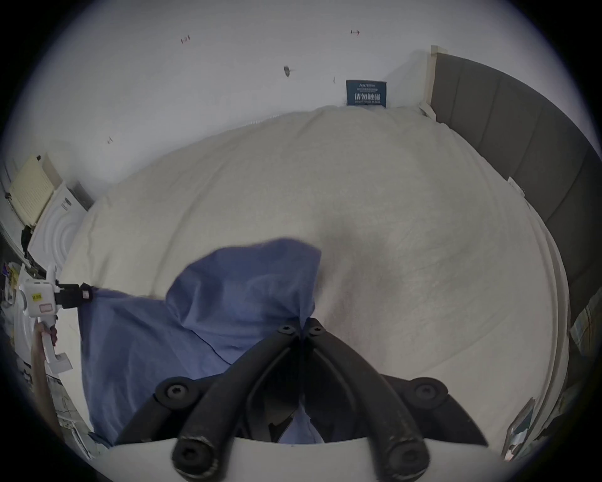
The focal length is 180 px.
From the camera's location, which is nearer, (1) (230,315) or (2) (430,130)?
(1) (230,315)

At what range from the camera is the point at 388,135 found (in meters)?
0.372

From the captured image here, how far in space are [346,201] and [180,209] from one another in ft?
1.089

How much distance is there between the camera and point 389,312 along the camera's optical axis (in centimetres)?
16.8

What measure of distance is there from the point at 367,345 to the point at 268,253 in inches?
5.99

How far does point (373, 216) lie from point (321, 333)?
0.645 feet

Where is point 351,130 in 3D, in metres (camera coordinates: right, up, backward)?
(0.138, 0.299, -0.408)

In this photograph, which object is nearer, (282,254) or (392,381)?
(392,381)

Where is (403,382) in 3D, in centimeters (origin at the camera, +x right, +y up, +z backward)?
(4.2, -5.7, -4.9)

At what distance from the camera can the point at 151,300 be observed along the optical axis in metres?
0.206

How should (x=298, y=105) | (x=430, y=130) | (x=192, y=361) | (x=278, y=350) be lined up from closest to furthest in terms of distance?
(x=278, y=350), (x=192, y=361), (x=430, y=130), (x=298, y=105)

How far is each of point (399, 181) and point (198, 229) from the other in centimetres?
36.2

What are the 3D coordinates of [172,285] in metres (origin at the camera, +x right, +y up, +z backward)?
(-0.184, -0.063, -0.208)

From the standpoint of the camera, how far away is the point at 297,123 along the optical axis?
1.577 ft

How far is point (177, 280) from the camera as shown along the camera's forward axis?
8.39 inches

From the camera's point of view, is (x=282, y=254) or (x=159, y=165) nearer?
(x=282, y=254)

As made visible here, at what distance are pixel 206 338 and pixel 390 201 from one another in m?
0.315

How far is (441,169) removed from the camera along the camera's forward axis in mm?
275

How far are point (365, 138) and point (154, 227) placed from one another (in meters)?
0.532

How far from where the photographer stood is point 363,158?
0.320m

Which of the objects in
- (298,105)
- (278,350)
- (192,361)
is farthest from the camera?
(298,105)

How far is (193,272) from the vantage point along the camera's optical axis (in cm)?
21.7

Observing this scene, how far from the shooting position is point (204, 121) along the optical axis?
0.570 metres
